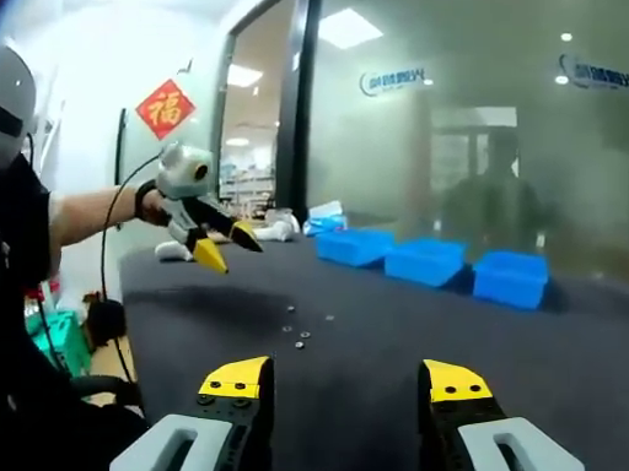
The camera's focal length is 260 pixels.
What's the z-distance of point [469, 211] from the camera?
Roughly 582 mm

Which sits further from the lens, point [154, 269] or point [322, 146]?
Point [322, 146]

What's the depth to point [337, 237]?
Roughly 603 mm

How far is point [273, 43] from me, looking through this camera?
Roughly 1226 mm

does point [380, 204] sit closer to the lens than point [505, 147] does
(yes/no)
No

